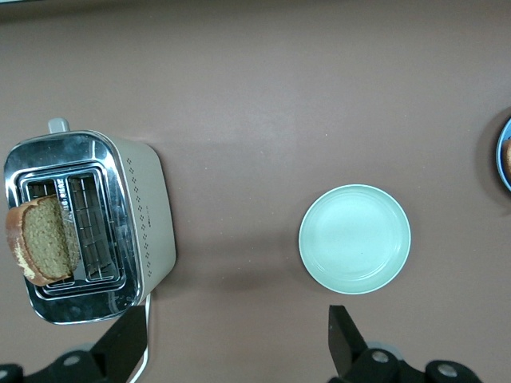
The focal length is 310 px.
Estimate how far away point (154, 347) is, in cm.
59.0
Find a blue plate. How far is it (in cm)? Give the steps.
Location: (355, 235)
Opposite edges: (299, 239), (410, 239)
Size in the image = 410 - 299 = 111 px
Real size ≈ 20.0 cm
Depth = focal length * real size / size in the image = 310 * 20.0 / 111 = 55.9 cm
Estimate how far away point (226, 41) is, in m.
0.547
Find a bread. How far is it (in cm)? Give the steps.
Location: (37, 241)
Opposite edges: (24, 203), (59, 280)
Size in the image = sqrt((59 - 24)^2 + (280 - 203)^2) = 85 px
Real size ≈ 10.0 cm
Depth = focal length * real size / size in the image = 310 * 10.0 / 85 = 36.5 cm
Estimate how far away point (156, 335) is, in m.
0.589
